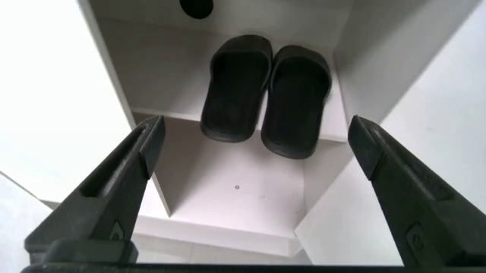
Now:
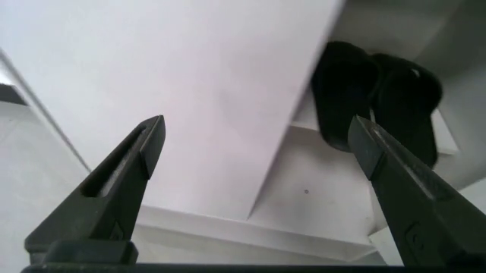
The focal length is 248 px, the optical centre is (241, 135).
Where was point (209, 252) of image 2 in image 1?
[148, 250]
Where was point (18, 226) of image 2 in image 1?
out of view
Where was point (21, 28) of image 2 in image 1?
out of view
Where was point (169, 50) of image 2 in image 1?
out of view
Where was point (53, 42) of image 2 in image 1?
out of view
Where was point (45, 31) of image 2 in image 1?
out of view
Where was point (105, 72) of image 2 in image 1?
out of view
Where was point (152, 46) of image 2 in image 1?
out of view
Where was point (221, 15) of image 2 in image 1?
out of view
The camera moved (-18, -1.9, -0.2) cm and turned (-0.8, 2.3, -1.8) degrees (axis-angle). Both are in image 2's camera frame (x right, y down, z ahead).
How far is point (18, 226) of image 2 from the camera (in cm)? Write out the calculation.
Match in image 1: out of view, so can't triangulate
Depth ≈ 61.0 cm
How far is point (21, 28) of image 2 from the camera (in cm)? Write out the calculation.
Match in image 1: out of view, so can't triangulate
Depth ≈ 18.1 cm
